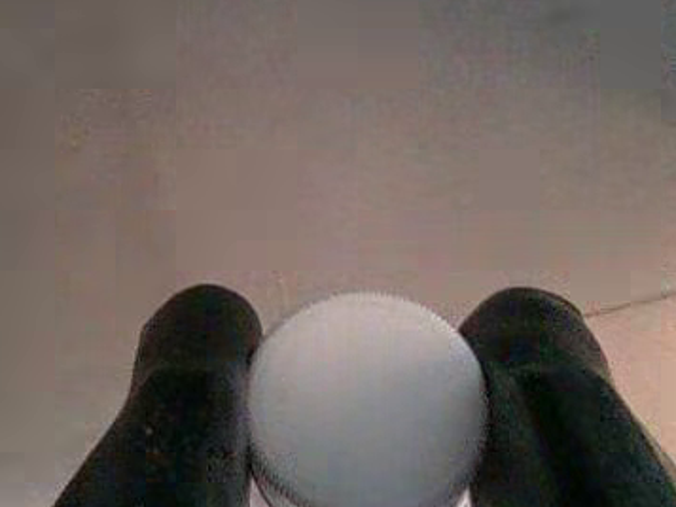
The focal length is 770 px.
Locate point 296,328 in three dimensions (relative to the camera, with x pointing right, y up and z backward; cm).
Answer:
(-0.5, -0.9, -8.8)

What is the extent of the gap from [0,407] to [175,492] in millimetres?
791

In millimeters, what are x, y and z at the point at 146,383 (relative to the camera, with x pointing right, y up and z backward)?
(-19, -13, -76)

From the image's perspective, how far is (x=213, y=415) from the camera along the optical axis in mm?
72

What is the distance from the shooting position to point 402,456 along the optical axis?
7.8 centimetres

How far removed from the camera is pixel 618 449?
67 millimetres

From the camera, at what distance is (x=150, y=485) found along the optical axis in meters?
0.061

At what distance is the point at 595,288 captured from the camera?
62.1 cm

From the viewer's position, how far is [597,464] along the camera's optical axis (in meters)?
0.066

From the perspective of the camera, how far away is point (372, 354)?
0.085m

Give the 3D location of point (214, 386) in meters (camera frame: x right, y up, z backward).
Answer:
(-0.012, -0.013, -0.075)

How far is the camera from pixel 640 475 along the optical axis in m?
0.065

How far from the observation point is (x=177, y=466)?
0.209 ft
